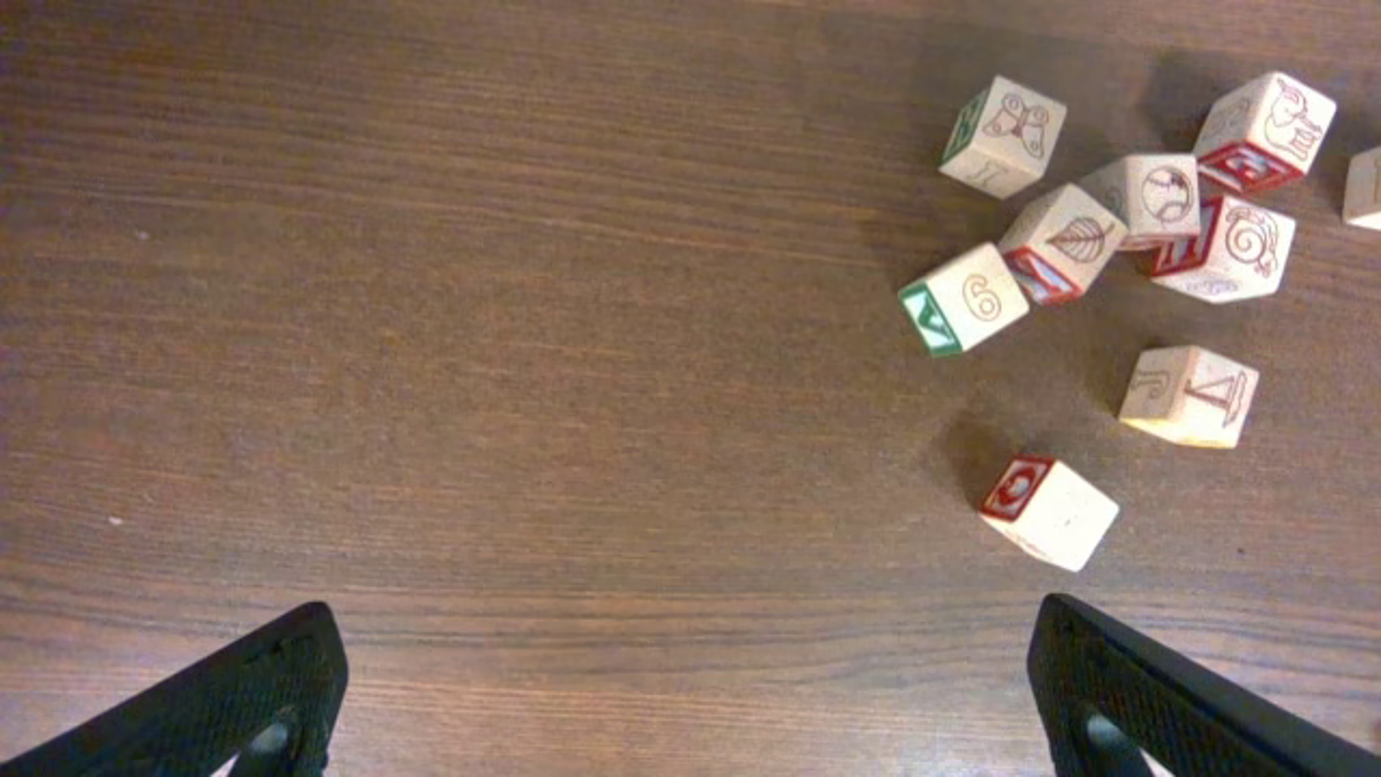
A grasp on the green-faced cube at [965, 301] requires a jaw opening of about 1.5 inches.
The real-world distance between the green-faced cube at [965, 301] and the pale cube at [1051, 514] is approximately 3.3 inches.
